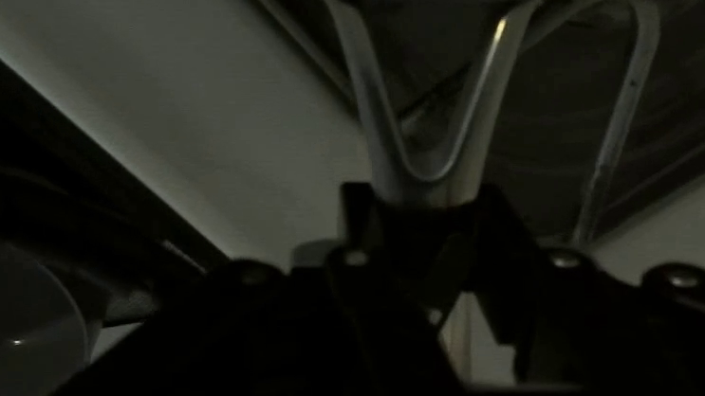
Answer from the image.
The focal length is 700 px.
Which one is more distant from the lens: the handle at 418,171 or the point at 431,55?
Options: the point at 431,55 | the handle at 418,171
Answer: the point at 431,55
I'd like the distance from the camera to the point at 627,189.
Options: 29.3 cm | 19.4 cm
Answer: 29.3 cm
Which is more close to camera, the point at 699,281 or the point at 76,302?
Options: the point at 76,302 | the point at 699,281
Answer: the point at 699,281
